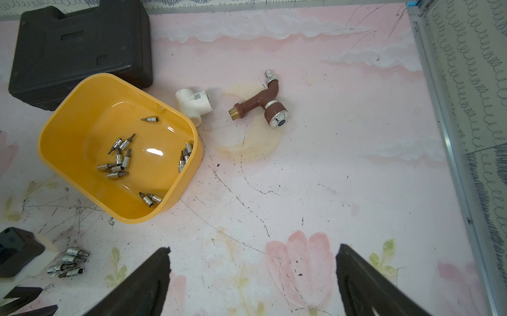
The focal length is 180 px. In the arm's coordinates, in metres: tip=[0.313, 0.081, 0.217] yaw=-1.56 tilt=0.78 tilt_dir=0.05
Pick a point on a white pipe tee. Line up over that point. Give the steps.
White pipe tee: pixel (194, 106)
Spot straight below the gripper: (256, 230)
Error right in the image ~ -0.108 m
Error up in the image ~ 0.191 m
Image right, in the arm's axes = (cos(yaw), sin(yaw)) = (cos(-1.56), sin(-1.56)) = (0.011, -1.000)
Image up, in the arm's axes = (-sin(yaw), cos(yaw)) = (1.000, 0.011)
Move = error right * image right + error up * image up = -0.108 * (0.011, -1.000) + 0.191 * (1.000, 0.011) = (0.190, 0.110) m
New position = tip + move = (0.313, 0.081) + (0.190, 0.110) = (0.503, 0.191) m
Distance to move = sqrt(0.190**2 + 0.110**2) = 0.220 m
Lined up already (within 0.02 m)? 0.220 >= 0.02, so no
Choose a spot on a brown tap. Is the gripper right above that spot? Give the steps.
Brown tap: pixel (260, 103)
Spot straight below the gripper: (256, 230)
Error right in the image ~ 0.008 m
Error up in the image ~ 0.202 m
Image right, in the arm's axes = (cos(yaw), sin(yaw)) = (cos(-1.56), sin(-1.56)) = (0.011, -1.000)
Image up, in the arm's axes = (-sin(yaw), cos(yaw)) = (1.000, 0.011)
Move = error right * image right + error up * image up = 0.008 * (0.011, -1.000) + 0.202 * (1.000, 0.011) = (0.202, -0.006) m
New position = tip + move = (0.313, 0.081) + (0.202, -0.006) = (0.515, 0.075) m
Distance to move = sqrt(0.202**2 + (-0.006)**2) = 0.202 m
Lined up (within 0.02 m)? 0.202 >= 0.02, so no
